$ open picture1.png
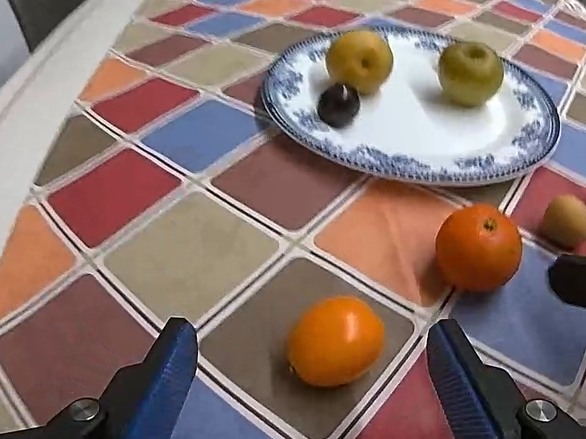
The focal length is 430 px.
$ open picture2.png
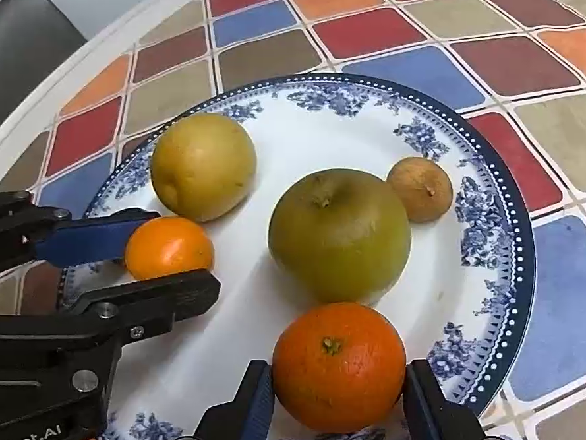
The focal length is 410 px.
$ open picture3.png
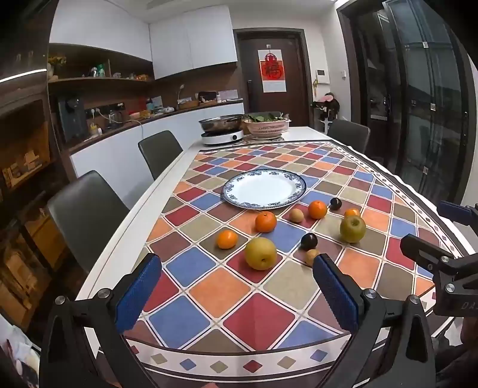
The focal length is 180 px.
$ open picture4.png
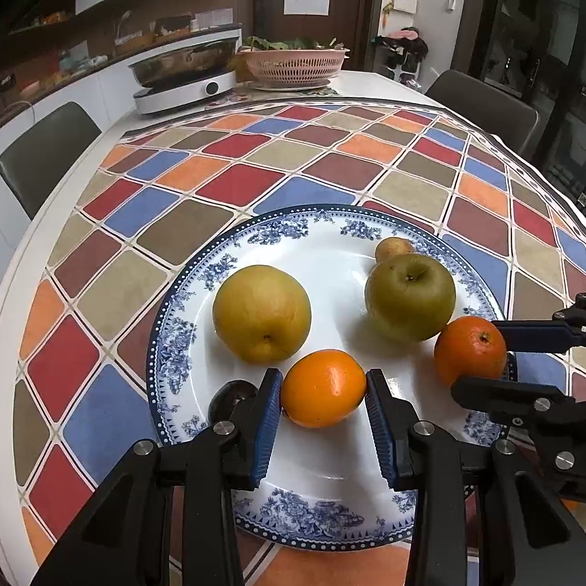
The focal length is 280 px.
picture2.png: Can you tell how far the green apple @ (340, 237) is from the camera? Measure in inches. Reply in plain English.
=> About 4.8 inches from the camera.
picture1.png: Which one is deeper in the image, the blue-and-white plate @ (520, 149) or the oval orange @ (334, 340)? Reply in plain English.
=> The blue-and-white plate is the farther one.
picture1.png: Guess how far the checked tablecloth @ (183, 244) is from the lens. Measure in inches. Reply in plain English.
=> Roughly 8.3 inches.
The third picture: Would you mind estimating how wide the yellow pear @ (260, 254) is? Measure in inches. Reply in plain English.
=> roughly 1.9 inches
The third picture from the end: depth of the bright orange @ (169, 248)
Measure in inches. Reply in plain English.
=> 5.9 inches or so.
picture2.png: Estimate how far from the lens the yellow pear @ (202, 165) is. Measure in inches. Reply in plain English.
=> Around 6.1 inches.
